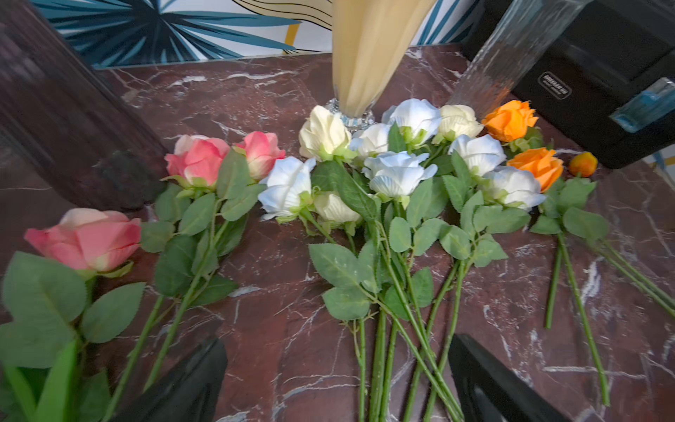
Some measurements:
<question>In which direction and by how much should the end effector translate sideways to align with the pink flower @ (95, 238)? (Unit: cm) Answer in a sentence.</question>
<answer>I need to move sideways to line up with the pink flower @ (95, 238), and the move is 21.8 cm left.</answer>
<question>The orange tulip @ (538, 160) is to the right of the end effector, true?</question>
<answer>Yes</answer>
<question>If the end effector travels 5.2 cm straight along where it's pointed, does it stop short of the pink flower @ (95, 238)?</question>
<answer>Yes</answer>
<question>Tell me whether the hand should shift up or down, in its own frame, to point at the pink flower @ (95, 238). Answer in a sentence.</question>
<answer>In the gripper's frame, the vertical direction toward the pink flower @ (95, 238) is down.</answer>
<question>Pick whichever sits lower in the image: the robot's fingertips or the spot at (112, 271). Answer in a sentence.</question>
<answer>In the image, the robot's fingertips appear lower than the spot at (112, 271).</answer>
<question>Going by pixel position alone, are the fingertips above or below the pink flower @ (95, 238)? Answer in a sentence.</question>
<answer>The fingertips appear below the pink flower @ (95, 238) in the frame.</answer>
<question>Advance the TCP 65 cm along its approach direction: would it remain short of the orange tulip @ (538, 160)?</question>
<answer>No</answer>
